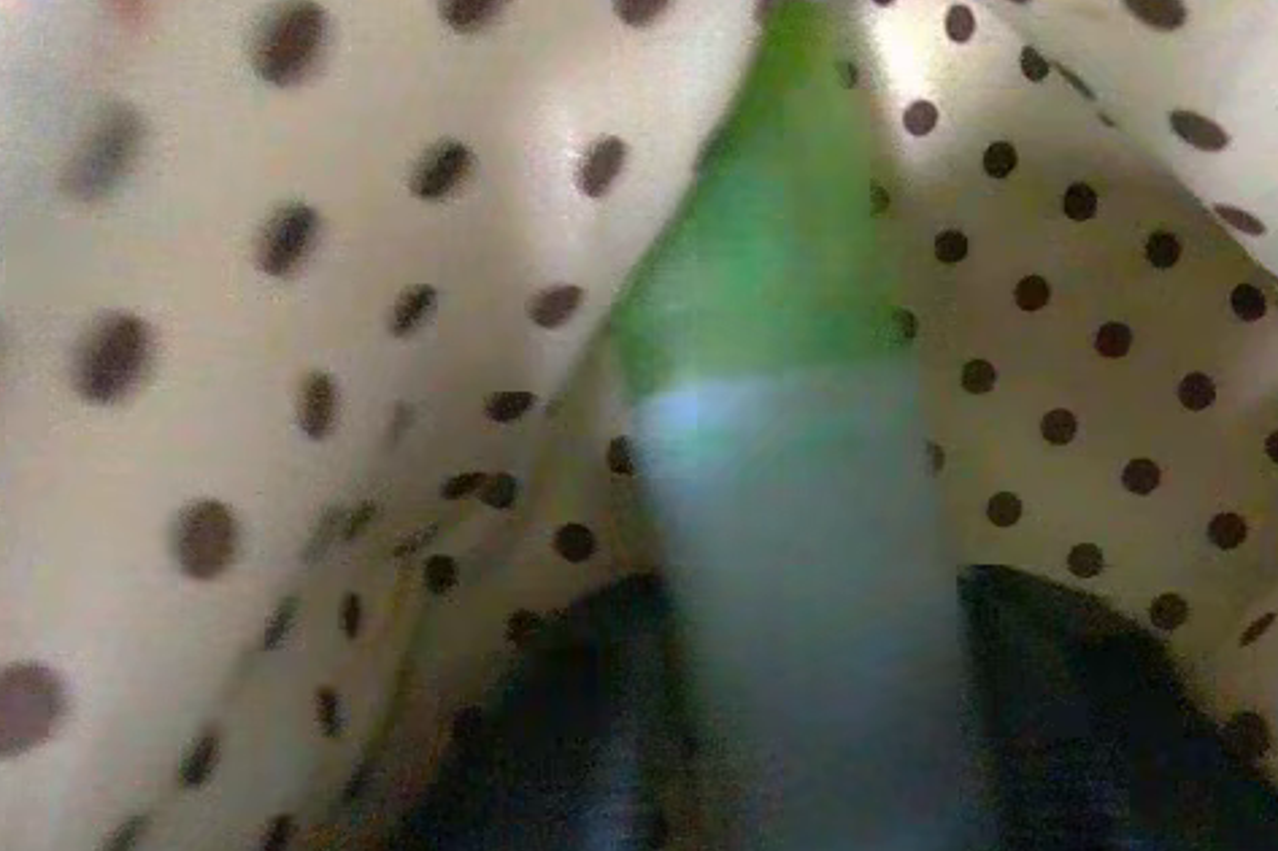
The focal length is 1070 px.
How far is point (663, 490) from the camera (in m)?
0.087
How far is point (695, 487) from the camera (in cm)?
8.6
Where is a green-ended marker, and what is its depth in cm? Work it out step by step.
Location: (768, 371)
Edges: (680, 617), (953, 563)
Size in the image = √((953 - 680)² + (617 - 563)²) = 278 px
Actual size ≈ 2.4 cm
Distance from the camera = focal length · actual size / size in the image = 1070 · 2.4 / 278 = 9.2 cm
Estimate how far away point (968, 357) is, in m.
0.106
